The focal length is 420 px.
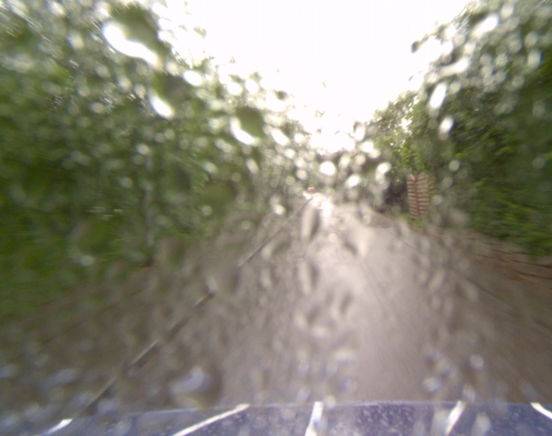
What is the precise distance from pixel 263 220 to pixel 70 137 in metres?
14.0

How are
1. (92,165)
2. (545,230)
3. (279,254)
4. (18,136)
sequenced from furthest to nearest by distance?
1. (279,254)
2. (92,165)
3. (18,136)
4. (545,230)

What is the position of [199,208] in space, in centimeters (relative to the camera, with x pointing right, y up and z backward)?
(-220, 33, -1294)

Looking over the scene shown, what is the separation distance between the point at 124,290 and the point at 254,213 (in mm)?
14721

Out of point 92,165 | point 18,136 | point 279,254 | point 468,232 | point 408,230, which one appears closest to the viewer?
point 18,136

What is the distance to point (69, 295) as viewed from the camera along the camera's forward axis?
615 centimetres

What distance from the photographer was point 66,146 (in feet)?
23.3

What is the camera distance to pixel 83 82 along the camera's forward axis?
6948 mm

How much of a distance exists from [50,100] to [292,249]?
30.3ft

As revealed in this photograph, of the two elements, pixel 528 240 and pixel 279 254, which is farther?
pixel 279 254

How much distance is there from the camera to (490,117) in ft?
21.4

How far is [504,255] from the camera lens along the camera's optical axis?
7.12m

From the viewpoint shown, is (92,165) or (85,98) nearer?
(92,165)

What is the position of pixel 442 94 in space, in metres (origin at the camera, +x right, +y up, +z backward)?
(2.72, 2.00, -6.48)

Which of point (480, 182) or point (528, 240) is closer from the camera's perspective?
point (528, 240)

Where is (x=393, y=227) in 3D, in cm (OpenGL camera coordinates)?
(491, -35, -1693)

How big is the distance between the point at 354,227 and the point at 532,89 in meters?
11.2

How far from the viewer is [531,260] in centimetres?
606

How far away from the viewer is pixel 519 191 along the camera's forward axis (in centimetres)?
625

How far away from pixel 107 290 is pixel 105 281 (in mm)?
217

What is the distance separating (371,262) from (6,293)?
6.70 m

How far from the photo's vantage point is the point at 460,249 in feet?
31.7

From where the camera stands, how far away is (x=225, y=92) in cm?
1662
